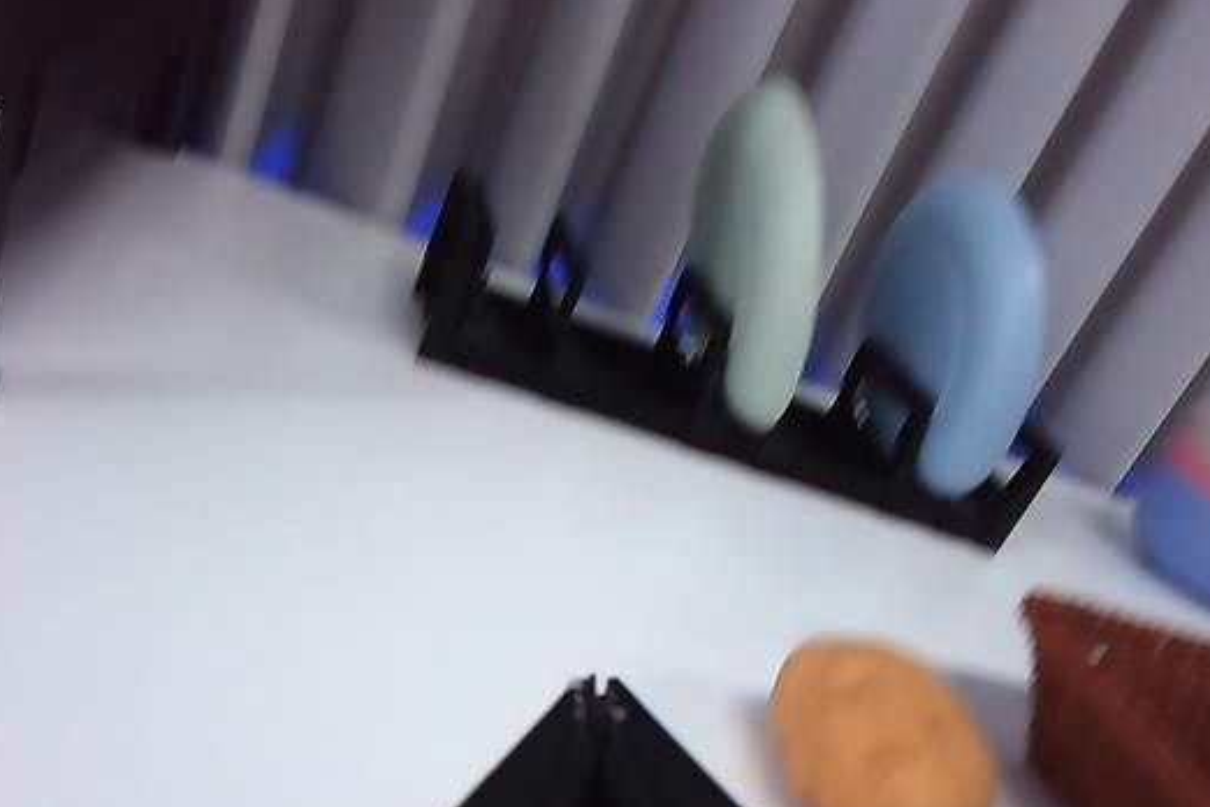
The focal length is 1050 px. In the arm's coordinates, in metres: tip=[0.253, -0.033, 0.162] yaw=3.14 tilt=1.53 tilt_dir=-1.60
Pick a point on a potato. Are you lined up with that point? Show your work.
Potato: pixel (884, 752)
Going straight down, the gripper lands: below the image
Error right in the image ≈ 0.133 m
Error up in the image ≈ 0.160 m
Image right, in the arm's axes = (cos(yaw), sin(yaw)) = (cos(3.14), sin(3.14)) = (-1.000, 0.002)
Image up, in the arm's axes = (-sin(yaw), cos(yaw)) = (-0.002, -1.000)
Move = error right × image right + error up × image up = 0.133 × (-1.000, 0.002) + 0.160 × (-0.002, -1.000) = (-0.133, -0.160) m
New position = tip + move = (0.253, -0.033) + (-0.133, -0.160) = (0.120, -0.193) m
Distance to move = √((-0.133)² + (-0.160)²) = 0.208 m
Lined up (within 0.02 m)? 0.208 ≥ 0.02, so no
